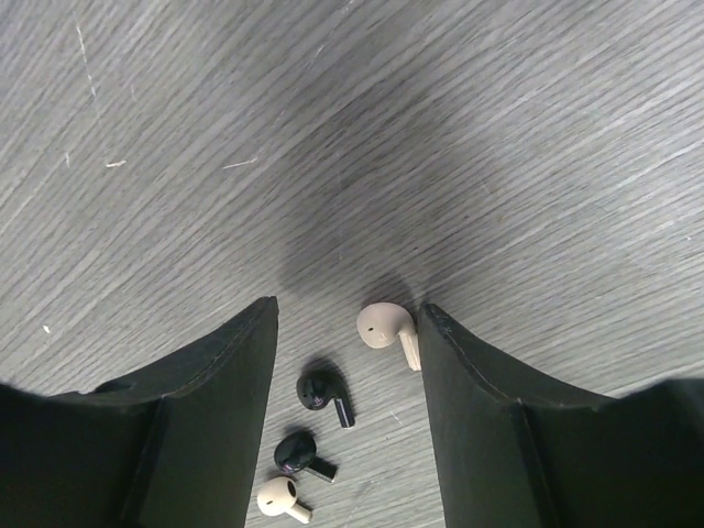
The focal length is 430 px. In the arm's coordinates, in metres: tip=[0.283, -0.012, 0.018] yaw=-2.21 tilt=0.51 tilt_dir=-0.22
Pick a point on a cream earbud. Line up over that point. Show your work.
Cream earbud: pixel (382, 321)
Going straight down, the gripper lands at: (349, 306)
Offset right in the picture ≈ 0.012 m
Offset up in the picture ≈ -0.004 m
Picture right, in the arm's axes = (cos(yaw), sin(yaw)) = (cos(-2.21), sin(-2.21)) = (-0.597, -0.803)
Picture up, in the arm's axes = (-sin(yaw), cos(yaw)) = (0.803, -0.597)
Move = offset right · picture right + offset up · picture up = 0.012 · (-0.597, -0.803) + (-0.004) · (0.803, -0.597) = (-0.010, -0.007) m
Goal = tip + move = (0.283, -0.012) + (-0.010, -0.007) = (0.273, -0.019) m
Distance to move = √((-0.010)² + (-0.007)²) = 0.012 m
Already lined up (within 0.02 m)? 0.012 < 0.02, so yes
